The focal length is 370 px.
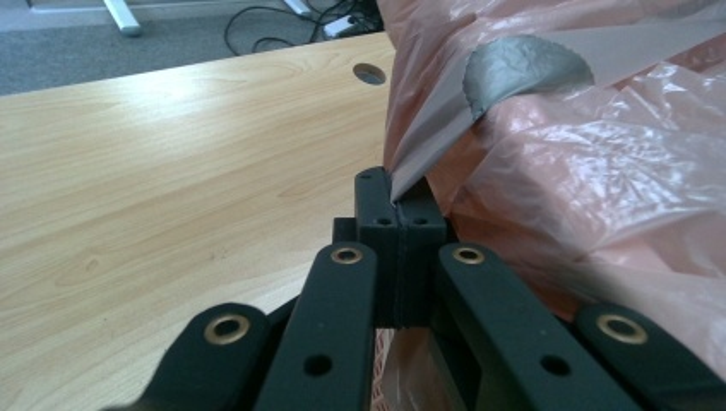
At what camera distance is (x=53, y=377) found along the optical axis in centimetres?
22.7

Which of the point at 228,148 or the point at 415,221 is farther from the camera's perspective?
the point at 228,148

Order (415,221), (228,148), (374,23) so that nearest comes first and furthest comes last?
(415,221) < (228,148) < (374,23)

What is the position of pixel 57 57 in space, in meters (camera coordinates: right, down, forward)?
(-0.981, -0.476, 1.184)

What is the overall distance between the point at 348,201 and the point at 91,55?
1.333 m

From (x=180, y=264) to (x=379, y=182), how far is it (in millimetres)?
240

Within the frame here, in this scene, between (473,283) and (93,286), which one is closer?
(473,283)

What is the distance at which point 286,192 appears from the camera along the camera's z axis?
360 mm

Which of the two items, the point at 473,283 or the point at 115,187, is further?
the point at 115,187

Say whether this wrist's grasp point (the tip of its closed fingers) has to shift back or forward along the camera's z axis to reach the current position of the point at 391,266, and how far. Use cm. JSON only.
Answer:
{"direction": "back", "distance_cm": 2.0}

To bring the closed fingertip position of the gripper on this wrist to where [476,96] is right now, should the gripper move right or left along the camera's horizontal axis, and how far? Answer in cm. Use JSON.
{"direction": "right", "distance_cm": 2.7}

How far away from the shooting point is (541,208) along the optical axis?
0.087 m

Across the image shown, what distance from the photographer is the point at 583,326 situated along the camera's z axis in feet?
0.198

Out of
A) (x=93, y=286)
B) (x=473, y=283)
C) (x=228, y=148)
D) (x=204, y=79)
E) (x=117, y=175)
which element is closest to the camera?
(x=473, y=283)

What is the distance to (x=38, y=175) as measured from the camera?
0.987 ft

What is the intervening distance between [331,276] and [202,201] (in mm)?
294

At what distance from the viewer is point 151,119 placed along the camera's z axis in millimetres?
367

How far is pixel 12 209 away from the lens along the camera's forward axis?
0.917 ft

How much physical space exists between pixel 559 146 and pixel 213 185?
31.2 cm

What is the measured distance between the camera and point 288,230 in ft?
1.102

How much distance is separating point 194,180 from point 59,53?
1281mm

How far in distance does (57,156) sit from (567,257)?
1.276 ft

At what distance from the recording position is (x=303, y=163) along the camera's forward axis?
1.277 feet

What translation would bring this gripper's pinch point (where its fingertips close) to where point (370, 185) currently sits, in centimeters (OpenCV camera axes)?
(-0.2, -0.1, -0.1)

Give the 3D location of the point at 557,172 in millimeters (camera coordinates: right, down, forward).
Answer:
(47, -8, 89)

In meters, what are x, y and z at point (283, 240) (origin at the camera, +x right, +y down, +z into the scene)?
(-0.070, 0.031, 0.329)

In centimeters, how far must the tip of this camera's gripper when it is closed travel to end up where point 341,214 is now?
25.7
